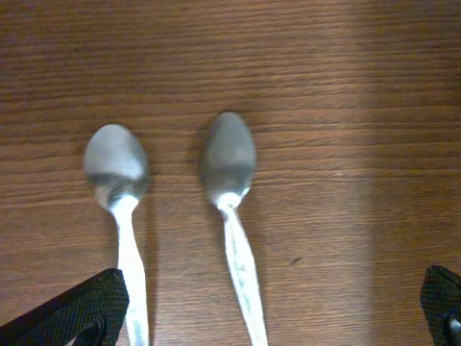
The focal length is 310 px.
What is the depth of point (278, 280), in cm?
16.5
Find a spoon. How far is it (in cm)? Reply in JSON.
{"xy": [114, 155], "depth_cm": 14.4}
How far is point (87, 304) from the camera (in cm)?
7.7
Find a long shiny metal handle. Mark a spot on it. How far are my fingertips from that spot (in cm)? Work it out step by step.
Where the fingertips would meet: at (273, 284), depth ≈ 9.5 cm
Long shiny metal handle: at (240, 259), depth ≈ 15.3 cm
Forward = object depth - fingertip depth = 15.3 - 9.5 = 5.8 cm
Right of the fingertips ≈ -1.7 cm
Down from the fingertips ≈ 0.8 cm
Straight-line distance = √(forward² + right² + down²) = √(5.8² + (-1.7)² + 0.8²) = 6.1 cm
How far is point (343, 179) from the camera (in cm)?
15.7
